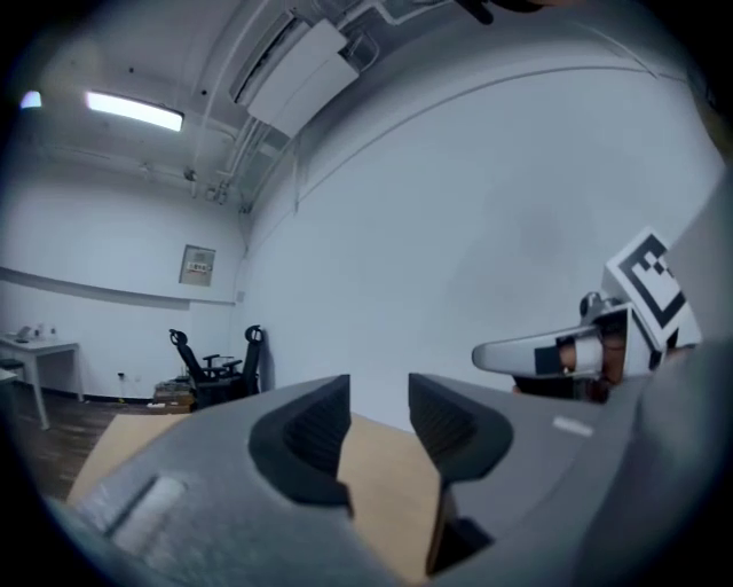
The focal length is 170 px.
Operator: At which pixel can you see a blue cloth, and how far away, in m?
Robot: blue cloth not visible
